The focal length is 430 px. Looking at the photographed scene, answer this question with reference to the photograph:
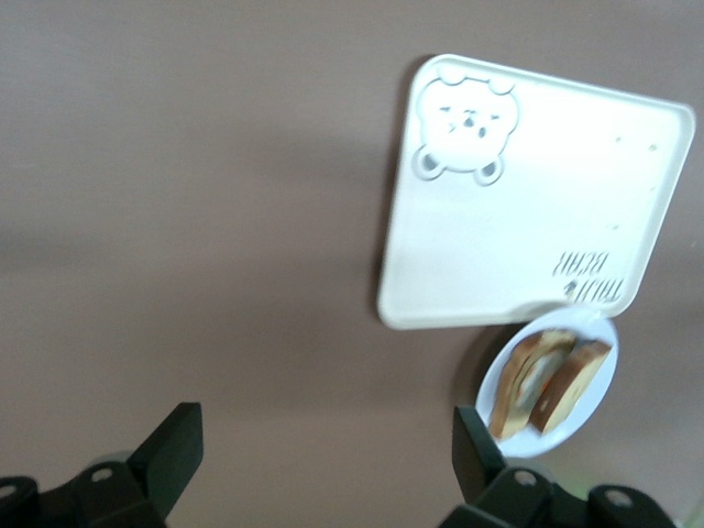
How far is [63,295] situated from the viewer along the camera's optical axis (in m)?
0.34

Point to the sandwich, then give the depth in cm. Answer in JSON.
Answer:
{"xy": [550, 385], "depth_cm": 50.6}

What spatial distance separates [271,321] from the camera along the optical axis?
41.3 cm

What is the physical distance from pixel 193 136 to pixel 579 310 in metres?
0.46

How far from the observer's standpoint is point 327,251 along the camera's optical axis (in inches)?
16.09

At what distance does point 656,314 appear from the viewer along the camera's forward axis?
0.62 meters

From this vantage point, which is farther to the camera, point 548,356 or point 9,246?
point 548,356

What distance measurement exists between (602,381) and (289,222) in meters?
0.49

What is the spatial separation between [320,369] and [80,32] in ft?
1.14

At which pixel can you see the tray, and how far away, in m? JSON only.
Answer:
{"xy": [528, 198], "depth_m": 0.466}

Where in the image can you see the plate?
[595, 392]

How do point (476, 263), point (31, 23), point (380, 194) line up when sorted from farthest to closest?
1. point (476, 263)
2. point (380, 194)
3. point (31, 23)

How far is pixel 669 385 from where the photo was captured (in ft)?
2.28

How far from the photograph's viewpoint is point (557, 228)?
1.626ft

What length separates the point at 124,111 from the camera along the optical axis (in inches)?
12.43

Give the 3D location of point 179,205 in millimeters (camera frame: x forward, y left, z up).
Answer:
(350, 145, 52)

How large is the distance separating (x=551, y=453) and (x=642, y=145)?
453 millimetres

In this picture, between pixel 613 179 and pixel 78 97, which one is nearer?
pixel 78 97

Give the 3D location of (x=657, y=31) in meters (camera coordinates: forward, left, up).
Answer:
(0.455, -0.324, 0.255)

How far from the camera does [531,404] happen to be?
20.41 inches
